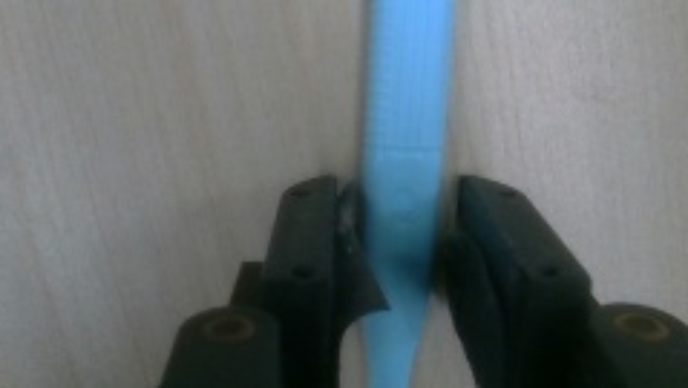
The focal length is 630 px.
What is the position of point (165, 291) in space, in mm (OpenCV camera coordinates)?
(-33, 18, 117)

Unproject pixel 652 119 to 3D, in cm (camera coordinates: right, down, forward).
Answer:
(5.4, -1.3, 10.9)

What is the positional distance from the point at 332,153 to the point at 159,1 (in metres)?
0.038

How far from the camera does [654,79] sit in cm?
10.7

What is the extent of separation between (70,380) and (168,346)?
21 mm

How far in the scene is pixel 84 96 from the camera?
0.106 m

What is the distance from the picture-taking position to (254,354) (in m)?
0.063

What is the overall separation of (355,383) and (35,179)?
7.1cm

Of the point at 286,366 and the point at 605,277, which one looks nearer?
the point at 286,366

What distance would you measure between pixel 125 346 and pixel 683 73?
4.44 inches

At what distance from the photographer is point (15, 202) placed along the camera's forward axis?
4.38 inches

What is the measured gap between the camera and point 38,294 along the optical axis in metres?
0.117

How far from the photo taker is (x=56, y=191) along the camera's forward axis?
111 mm

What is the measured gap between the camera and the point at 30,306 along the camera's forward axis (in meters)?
0.117

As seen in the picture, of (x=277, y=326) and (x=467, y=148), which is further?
(x=467, y=148)

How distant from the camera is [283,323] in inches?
2.78

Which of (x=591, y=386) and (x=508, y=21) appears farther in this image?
(x=508, y=21)

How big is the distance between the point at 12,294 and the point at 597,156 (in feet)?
0.361

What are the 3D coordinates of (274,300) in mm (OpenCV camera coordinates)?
(-8, 12, 70)

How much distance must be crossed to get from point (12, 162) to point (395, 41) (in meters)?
0.070

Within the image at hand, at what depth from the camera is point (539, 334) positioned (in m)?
0.069
